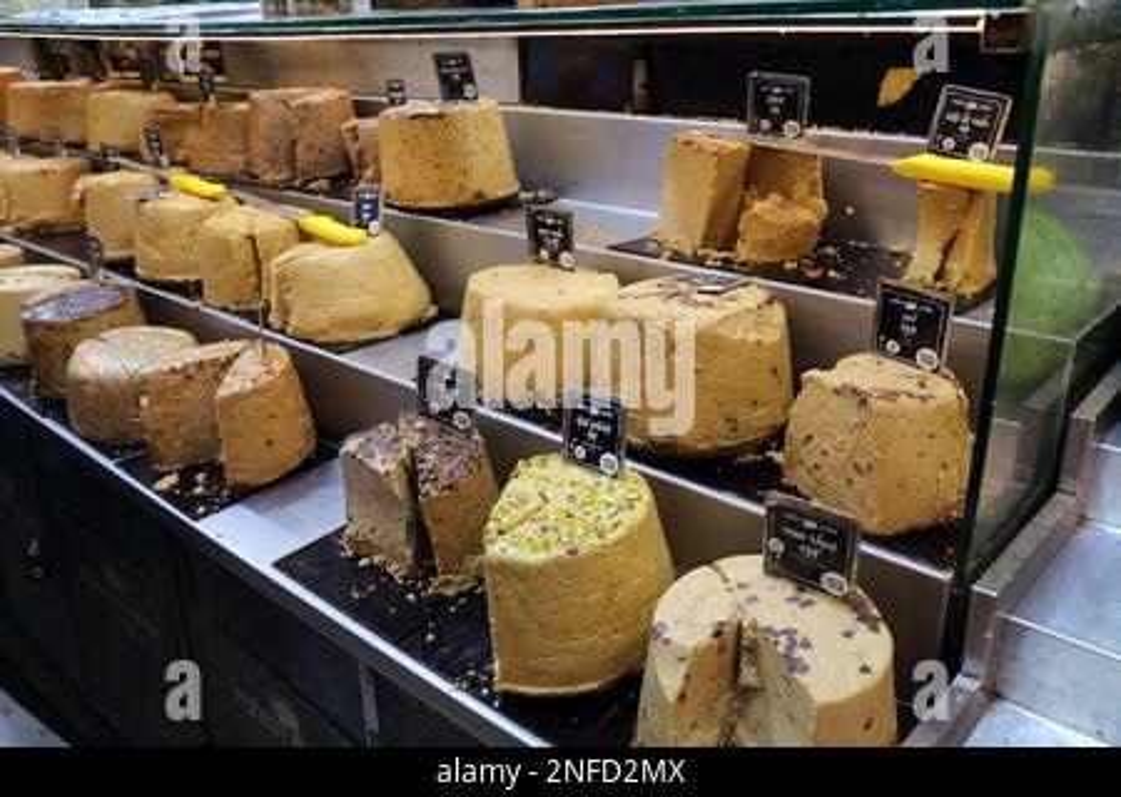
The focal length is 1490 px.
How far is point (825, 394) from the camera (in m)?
1.450
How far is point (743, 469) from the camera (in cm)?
158.7
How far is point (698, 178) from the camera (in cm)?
174.2
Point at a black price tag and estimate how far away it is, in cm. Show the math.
Pixel: (810, 544)
Endpoints: (768, 511), (855, 581)
Size in pixels = sqrt((855 - 768)^2 + (581 - 511)^2) = 112 px
True size ≈ 10.0 cm
Distance = focal length * true size / size in pixels = 1490 * 10.0 / 112 = 133.0 cm
